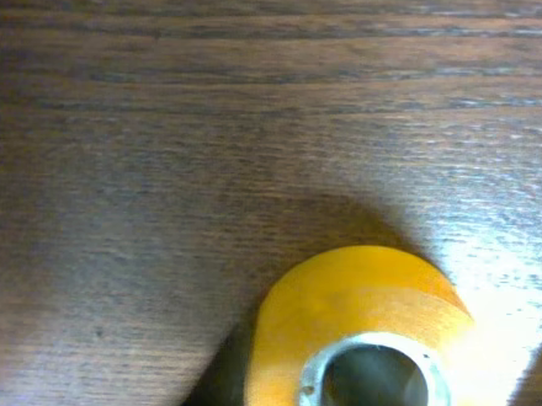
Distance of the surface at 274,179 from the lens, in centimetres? I'd estimate 8.6 centimetres.
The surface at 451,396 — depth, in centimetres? Around 7.2 centimetres.
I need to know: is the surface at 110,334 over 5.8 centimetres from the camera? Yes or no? yes
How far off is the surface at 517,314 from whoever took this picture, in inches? Somewhere near 3.6 inches.
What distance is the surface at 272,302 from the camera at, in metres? 0.088 metres.
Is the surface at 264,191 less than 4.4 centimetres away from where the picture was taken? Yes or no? no
